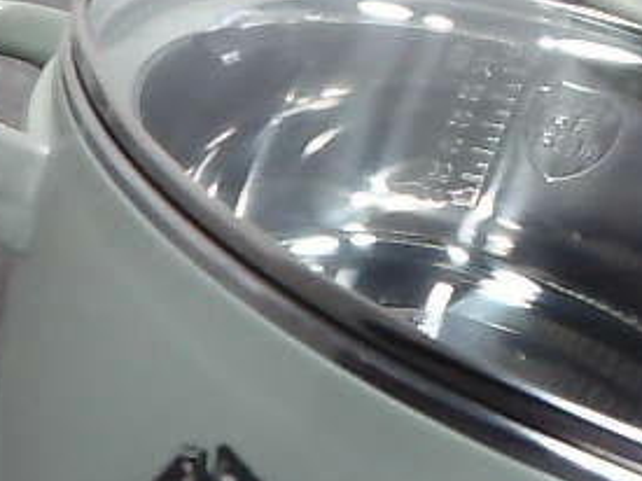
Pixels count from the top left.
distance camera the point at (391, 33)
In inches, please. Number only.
11.8
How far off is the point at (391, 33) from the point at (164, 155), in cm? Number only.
14.1
